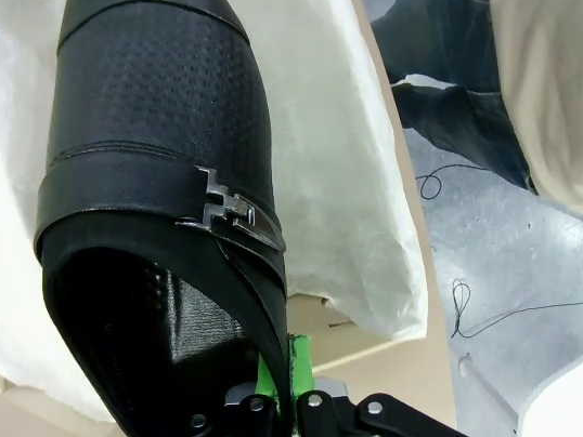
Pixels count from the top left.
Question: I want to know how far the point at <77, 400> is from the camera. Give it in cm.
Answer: It's roughly 24.5 cm from the lens.

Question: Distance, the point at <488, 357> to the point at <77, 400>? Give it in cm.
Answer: They're about 160.7 cm apart.

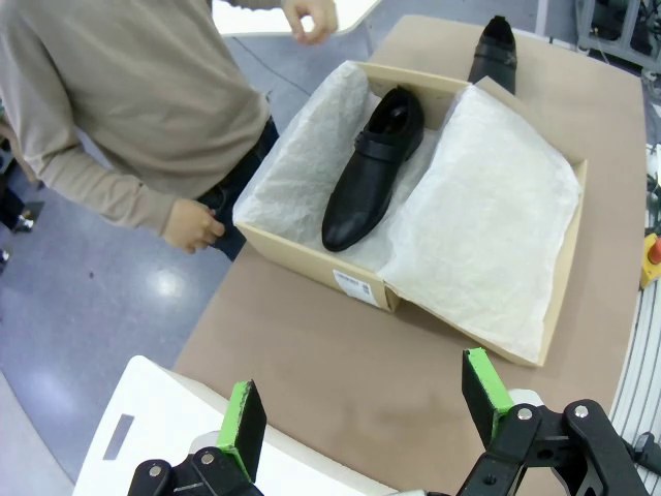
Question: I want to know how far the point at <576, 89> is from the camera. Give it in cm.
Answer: It's roughly 58.8 cm from the lens.

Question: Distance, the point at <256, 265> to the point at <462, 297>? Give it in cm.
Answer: They're about 31.6 cm apart.

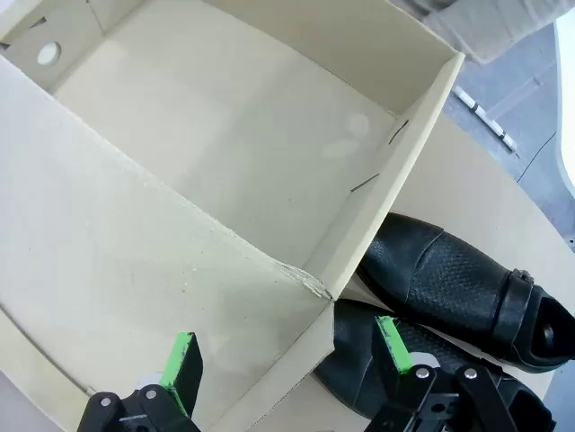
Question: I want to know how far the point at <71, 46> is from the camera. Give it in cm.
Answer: It's roughly 24.7 cm from the lens.

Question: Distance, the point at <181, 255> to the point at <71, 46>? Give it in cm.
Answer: They're about 27.7 cm apart.

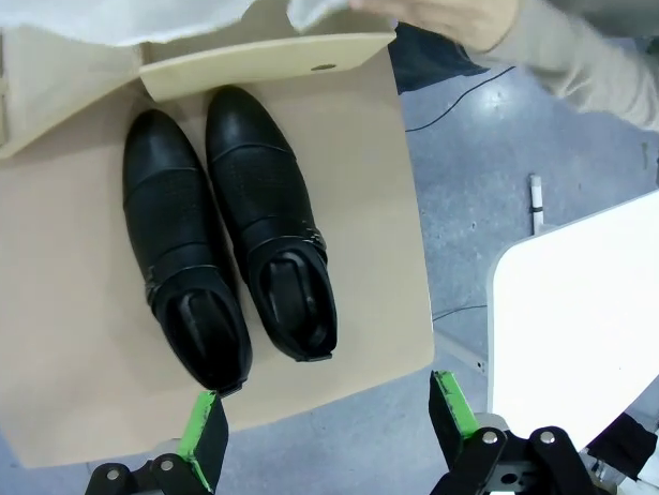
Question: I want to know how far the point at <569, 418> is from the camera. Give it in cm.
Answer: It's roughly 66.0 cm from the lens.

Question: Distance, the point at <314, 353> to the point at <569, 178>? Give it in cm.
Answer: They're about 191.7 cm apart.

